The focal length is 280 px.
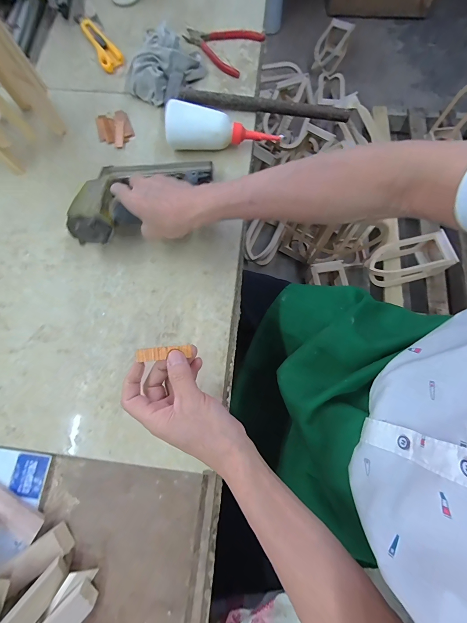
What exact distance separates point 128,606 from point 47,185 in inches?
22.94

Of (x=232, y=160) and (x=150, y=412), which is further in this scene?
(x=232, y=160)

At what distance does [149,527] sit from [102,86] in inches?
28.25

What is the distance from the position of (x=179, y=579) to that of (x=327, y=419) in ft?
0.83

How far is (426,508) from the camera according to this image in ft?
0.72

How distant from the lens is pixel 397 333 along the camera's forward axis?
0.42 metres

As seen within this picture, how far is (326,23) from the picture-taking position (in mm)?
1696

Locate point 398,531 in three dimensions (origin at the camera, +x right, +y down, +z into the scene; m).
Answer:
(0.140, 0.187, 0.235)

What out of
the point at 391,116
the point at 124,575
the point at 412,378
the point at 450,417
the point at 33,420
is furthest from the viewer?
the point at 391,116

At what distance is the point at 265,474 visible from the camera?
0.845ft

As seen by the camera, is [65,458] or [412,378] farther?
[65,458]

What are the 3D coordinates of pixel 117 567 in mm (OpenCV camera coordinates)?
(-133, 294, 317)

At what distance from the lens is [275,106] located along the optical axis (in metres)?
0.47

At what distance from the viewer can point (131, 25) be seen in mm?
552

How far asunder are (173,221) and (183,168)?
147mm

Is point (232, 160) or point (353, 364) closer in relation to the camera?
point (353, 364)

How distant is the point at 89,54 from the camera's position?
0.54 m

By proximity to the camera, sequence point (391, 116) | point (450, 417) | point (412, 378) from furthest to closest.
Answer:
1. point (391, 116)
2. point (412, 378)
3. point (450, 417)

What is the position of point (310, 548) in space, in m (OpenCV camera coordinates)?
(0.069, 0.210, 0.245)

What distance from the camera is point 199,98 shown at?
47.4 cm

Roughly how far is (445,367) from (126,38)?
30.10 inches

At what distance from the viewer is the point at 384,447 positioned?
27.3 cm

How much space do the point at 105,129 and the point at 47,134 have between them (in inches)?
3.57
